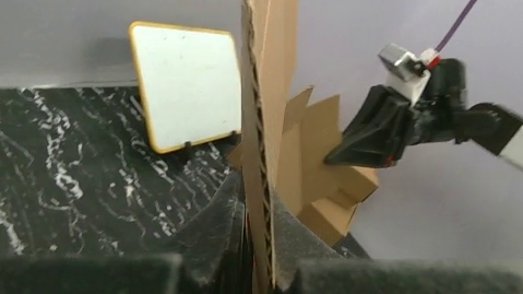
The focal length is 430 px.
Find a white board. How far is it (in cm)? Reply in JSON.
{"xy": [187, 67], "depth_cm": 76.4}
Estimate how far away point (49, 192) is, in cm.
53.0
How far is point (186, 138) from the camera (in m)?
0.734
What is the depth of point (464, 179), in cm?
85.1
